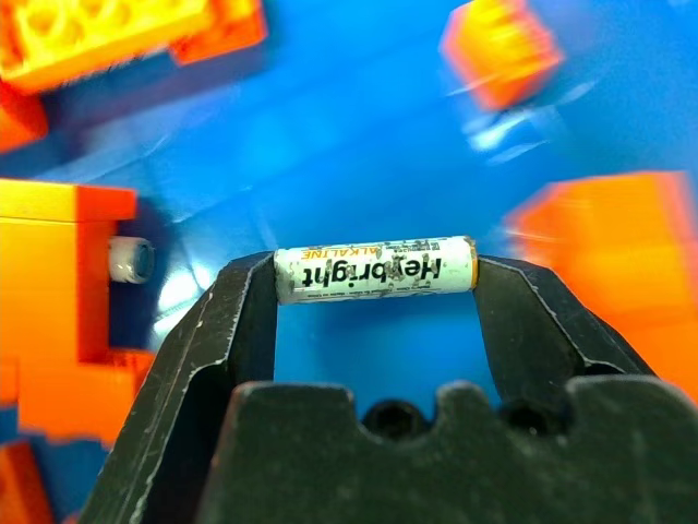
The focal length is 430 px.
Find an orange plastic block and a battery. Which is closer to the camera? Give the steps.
Orange plastic block: pixel (497, 46), depth ≈ 13.1 cm
Battery: pixel (400, 268), depth ≈ 10.5 cm
Comparison: 10.5 < 13.1
Closer to the camera: battery
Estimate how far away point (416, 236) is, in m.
0.129
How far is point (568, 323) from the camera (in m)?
0.070
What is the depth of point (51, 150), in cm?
13.4
